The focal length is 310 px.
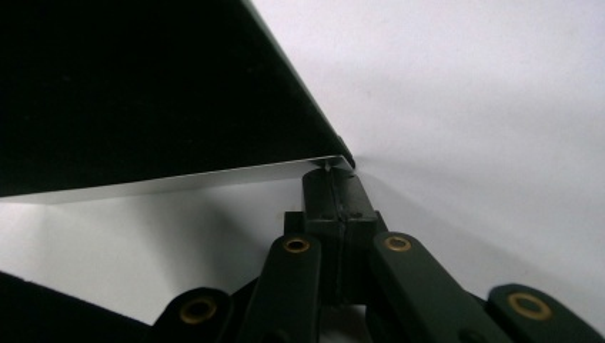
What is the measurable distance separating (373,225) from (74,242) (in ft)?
0.46

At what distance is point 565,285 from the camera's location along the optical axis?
88 millimetres

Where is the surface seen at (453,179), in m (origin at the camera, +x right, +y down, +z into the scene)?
(0.052, 0.003, 0.107)

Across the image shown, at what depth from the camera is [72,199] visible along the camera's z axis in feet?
0.47

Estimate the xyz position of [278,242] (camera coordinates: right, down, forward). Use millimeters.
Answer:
(-5, 16, 72)

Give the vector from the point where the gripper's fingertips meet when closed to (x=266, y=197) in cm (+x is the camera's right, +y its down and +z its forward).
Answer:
(-2.3, 0.4, 1.0)

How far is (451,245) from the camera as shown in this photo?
0.10 metres

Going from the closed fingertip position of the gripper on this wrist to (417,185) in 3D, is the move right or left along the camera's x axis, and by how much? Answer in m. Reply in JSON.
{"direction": "right", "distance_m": 0.032}

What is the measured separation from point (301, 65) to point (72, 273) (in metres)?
0.14

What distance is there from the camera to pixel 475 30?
0.12m

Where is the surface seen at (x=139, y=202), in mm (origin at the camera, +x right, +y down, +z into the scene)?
(-74, 14, 140)

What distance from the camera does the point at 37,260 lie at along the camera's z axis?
0.472ft

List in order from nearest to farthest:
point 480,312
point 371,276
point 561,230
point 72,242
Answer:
point 480,312
point 371,276
point 561,230
point 72,242

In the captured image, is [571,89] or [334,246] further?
[571,89]

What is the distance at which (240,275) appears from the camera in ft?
0.37

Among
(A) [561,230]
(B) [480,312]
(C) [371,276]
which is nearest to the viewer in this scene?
(B) [480,312]

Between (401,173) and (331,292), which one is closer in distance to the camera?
(331,292)

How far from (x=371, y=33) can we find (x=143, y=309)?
0.15 m

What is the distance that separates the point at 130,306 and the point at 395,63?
146mm

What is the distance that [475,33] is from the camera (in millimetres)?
124

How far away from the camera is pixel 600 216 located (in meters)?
0.09

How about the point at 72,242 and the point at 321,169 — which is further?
the point at 72,242

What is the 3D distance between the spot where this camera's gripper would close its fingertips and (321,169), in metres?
0.02

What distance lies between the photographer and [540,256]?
92 millimetres

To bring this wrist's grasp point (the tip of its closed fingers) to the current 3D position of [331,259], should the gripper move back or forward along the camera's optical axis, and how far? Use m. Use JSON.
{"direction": "back", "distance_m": 0.035}

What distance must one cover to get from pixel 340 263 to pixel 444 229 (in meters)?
0.04

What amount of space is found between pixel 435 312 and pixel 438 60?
10.5 centimetres
